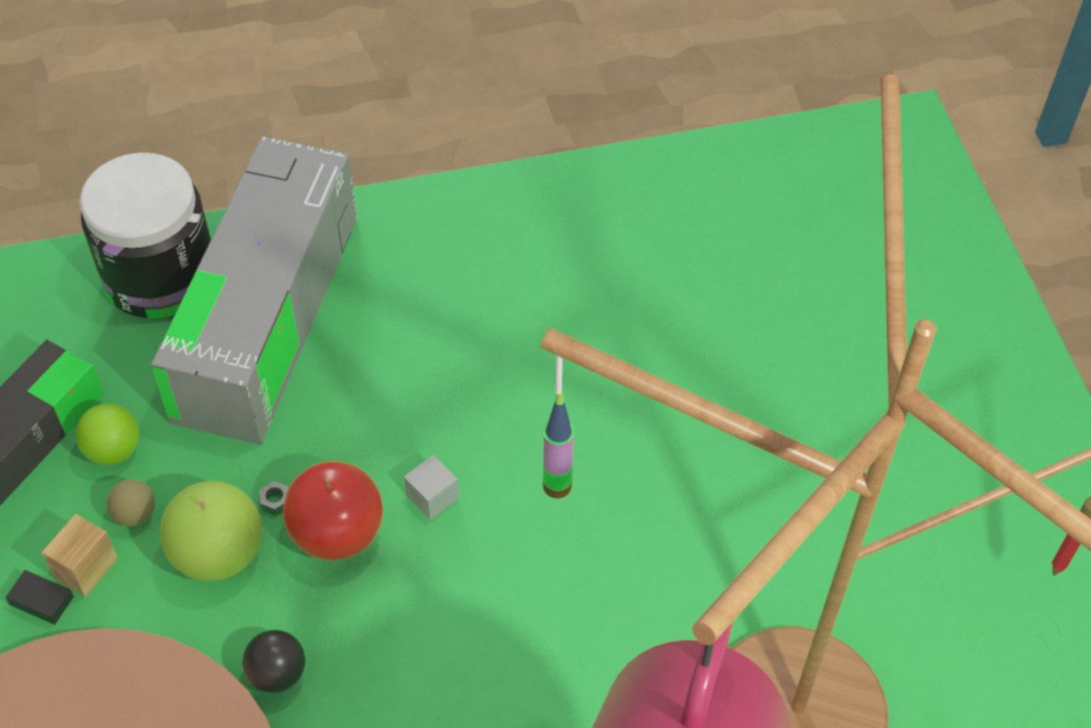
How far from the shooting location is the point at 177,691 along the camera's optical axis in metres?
1.038

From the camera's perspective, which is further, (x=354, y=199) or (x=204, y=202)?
(x=204, y=202)

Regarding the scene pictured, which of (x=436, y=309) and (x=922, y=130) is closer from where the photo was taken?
(x=436, y=309)

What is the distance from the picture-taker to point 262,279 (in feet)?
3.761

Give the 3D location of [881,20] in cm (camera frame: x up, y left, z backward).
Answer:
(54.7, -53.6, -260.5)

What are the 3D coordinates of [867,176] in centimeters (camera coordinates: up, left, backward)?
(15.0, -25.7, -130.6)

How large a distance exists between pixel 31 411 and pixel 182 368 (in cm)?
11.6

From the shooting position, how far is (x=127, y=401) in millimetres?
1177

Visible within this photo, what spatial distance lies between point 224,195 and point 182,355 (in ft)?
4.322

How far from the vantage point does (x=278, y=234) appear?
3.838 feet

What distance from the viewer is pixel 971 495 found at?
1.137 m

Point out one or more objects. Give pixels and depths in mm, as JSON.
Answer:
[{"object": "nut", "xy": [269, 493], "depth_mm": 1128}, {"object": "ball", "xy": [107, 434], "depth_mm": 1115}]

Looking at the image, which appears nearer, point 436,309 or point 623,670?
point 623,670

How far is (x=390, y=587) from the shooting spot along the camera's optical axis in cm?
109.3

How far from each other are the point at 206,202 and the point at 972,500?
1705 millimetres

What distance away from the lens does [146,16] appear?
2.597m

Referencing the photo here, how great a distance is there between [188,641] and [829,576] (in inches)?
16.85

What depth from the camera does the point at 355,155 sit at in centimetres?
243.1
